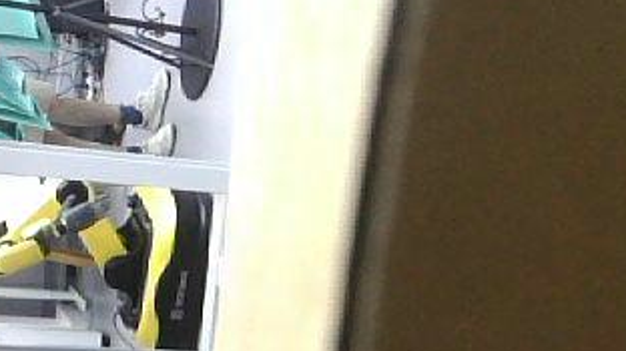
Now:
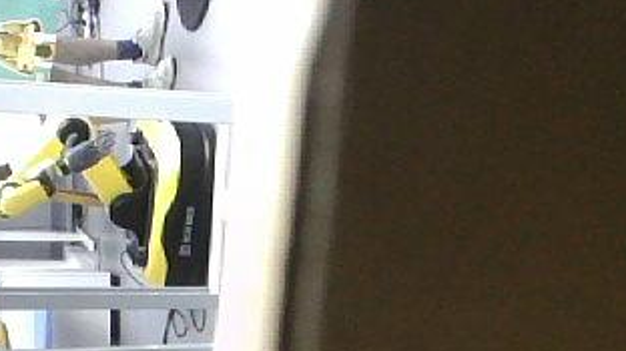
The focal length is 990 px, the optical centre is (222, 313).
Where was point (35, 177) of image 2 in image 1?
[31, 236]
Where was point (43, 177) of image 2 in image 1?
[39, 236]
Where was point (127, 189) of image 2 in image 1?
[122, 251]
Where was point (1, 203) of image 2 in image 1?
out of view
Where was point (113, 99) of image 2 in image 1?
[112, 164]
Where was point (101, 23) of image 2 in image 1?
[104, 88]
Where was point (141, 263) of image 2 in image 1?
[133, 325]
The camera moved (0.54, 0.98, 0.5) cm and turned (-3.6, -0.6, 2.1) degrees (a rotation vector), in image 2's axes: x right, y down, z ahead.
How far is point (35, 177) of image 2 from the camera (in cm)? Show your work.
Match in image 1: (31, 236)
Lens distortion: small
Corrected for the turn = (31, 236) rotated by (3.6, 0.6, -2.1) degrees = (37, 180)
Shift in y = 180 - 177 = 3 px, too small to triangulate
Estimated depth ≈ 378.1 cm
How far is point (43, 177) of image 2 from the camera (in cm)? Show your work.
Match in image 1: (39, 236)
Lens distortion: small
Corrected for the turn = (39, 236) rotated by (3.6, 0.6, -2.1) degrees = (45, 180)
Shift in y = 180 - 177 = 3 px, too small to triangulate
Estimated depth ≈ 378.5 cm
